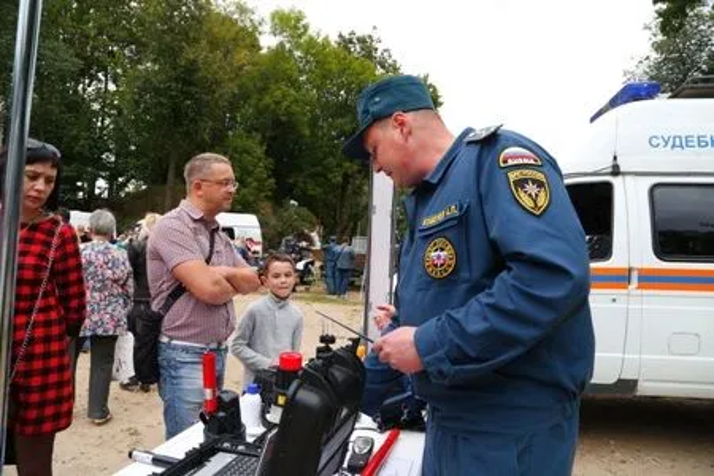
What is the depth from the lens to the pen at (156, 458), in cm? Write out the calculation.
Opposite edges: (128, 452), (177, 462)
Real size across the line of sight ~ 15.6 cm
Size in pixels = sqrt((177 - 128)**2 + (462 - 452)**2) = 50 px
Focal length ~ 690 px
Depth = focal length * real size / size in pixels = 690 * 15.6 / 50 = 215.3 cm
